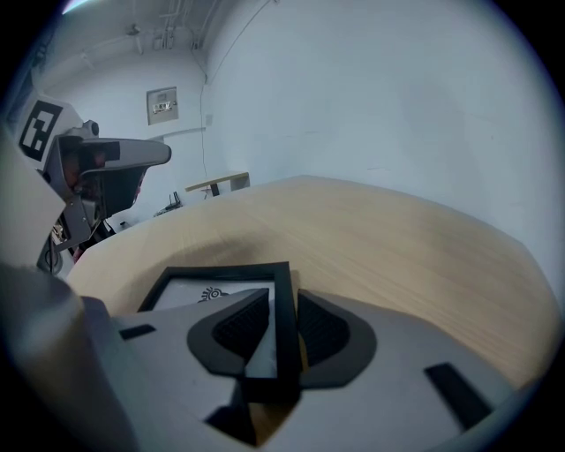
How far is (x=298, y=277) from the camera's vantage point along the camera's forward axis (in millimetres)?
135

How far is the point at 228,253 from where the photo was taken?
175mm

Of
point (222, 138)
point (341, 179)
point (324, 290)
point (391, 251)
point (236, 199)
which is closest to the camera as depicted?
point (324, 290)

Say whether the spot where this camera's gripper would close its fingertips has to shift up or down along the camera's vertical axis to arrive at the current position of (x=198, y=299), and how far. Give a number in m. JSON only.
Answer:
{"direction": "down", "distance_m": 0.022}

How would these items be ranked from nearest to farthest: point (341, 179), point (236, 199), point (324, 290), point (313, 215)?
point (324, 290) → point (313, 215) → point (236, 199) → point (341, 179)

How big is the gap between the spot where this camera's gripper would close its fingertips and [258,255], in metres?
0.070

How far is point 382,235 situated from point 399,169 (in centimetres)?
31.2

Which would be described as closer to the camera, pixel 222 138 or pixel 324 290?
pixel 324 290

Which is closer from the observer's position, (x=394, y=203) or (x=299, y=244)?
(x=299, y=244)

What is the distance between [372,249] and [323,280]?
8.5 centimetres

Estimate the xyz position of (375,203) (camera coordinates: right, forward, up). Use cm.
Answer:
(21.2, 27.5, 5.2)

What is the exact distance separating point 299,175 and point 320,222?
19.38 inches

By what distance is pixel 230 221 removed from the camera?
0.256 meters

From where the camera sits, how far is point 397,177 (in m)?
0.333

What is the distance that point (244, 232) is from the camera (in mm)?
216

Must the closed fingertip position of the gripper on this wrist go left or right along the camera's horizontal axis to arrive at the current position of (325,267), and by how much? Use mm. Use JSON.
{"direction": "right", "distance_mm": 53}

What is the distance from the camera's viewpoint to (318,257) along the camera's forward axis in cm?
15.7

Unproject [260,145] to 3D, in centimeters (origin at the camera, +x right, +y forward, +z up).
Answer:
(-15.6, 79.0, 52.9)

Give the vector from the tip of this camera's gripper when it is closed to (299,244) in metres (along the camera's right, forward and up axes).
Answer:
(0.027, 0.073, 0.027)

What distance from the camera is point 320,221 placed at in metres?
0.229

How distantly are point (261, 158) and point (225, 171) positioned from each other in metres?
0.840

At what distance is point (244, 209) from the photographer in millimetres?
299

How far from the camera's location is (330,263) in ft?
0.481

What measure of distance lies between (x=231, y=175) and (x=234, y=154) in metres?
0.294

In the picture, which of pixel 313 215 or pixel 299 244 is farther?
pixel 313 215

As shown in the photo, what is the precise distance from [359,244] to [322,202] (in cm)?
15.5

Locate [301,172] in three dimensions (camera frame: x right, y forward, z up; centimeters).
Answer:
(8.4, 63.7, 26.7)
